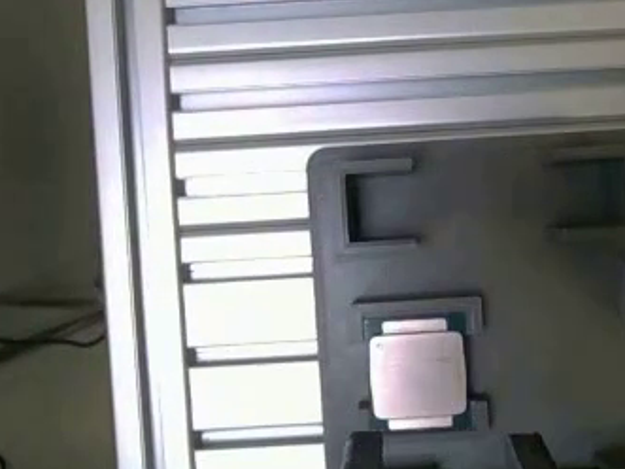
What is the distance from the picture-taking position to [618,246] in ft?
1.069

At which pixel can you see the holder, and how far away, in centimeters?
[599,314], 32.8 centimeters

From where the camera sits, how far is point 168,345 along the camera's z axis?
35.6 cm

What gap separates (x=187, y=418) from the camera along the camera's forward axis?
0.356m

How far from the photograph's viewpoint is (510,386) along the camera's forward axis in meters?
0.334

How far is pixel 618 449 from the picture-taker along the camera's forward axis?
331mm

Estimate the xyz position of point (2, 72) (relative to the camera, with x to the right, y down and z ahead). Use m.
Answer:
(-0.480, -0.253, 1.207)

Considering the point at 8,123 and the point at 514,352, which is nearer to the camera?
the point at 514,352

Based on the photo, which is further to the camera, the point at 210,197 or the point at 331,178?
the point at 210,197

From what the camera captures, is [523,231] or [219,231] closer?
[523,231]

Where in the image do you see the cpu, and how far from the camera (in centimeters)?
[420, 375], 32.2 centimeters

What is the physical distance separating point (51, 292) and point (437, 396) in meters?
1.005

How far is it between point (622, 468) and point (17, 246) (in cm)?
108.5

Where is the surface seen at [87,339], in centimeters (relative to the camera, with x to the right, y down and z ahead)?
(-35.2, 16.5, 121.6)

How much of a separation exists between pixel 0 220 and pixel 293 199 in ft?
3.252

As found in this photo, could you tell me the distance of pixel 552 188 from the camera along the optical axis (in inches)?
12.92

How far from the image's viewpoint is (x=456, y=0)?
1.103ft

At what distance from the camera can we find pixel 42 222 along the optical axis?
1209mm

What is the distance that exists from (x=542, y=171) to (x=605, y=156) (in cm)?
4.0
